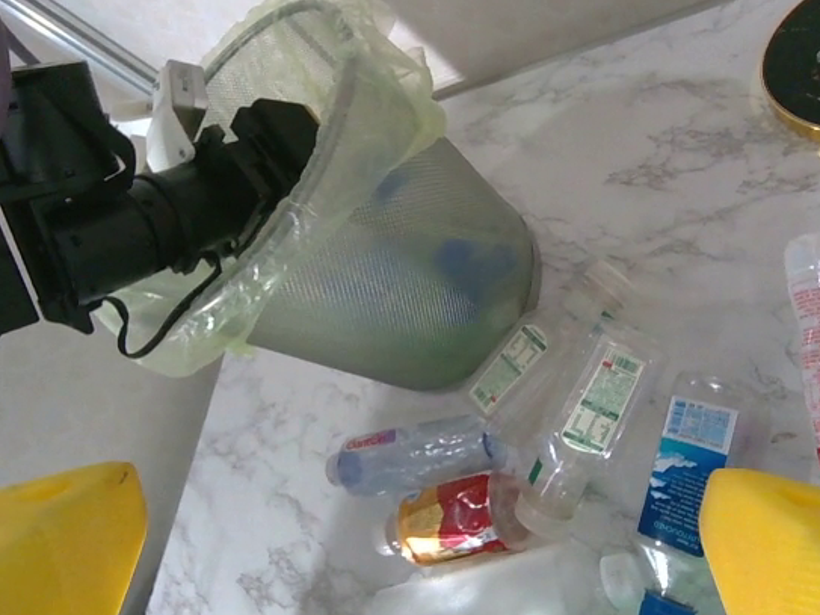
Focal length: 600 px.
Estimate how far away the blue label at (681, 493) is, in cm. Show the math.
Physical size ≈ 8.8 cm
Edge pixels: (669, 544), (705, 403)
Size in pixels = √((705 - 669)² + (544 - 403)²) = 146 px
Distance = focal length × physical size / size in pixels = 600 × 8.8 / 146 = 36.2 cm
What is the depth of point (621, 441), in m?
0.405
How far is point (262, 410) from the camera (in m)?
0.739
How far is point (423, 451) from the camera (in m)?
0.508
